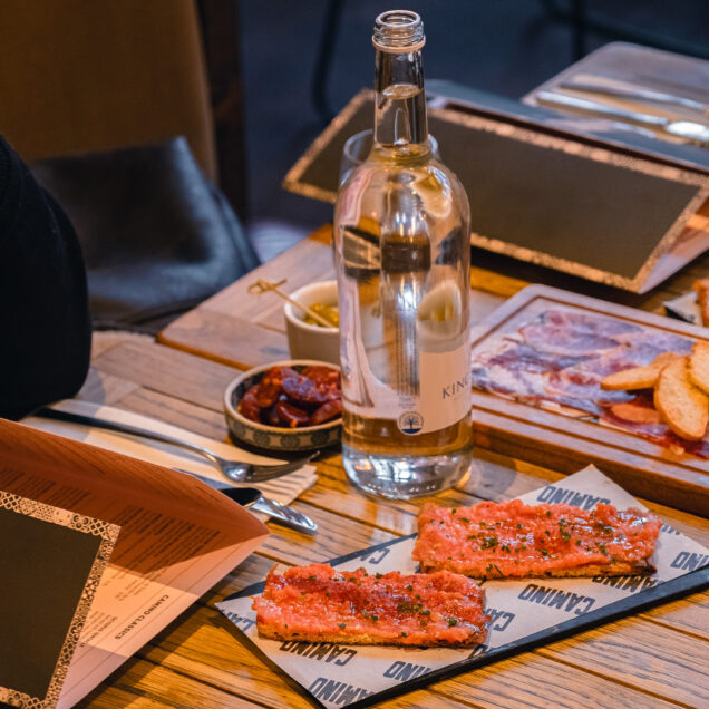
Determine whether the glass water bottle is narrower than 10 cm. Reply YES or NO.
YES
How long is the glass water bottle in reality? Use a full sentence.
A ruler laid along the glass water bottle would read about 28.2 cm.
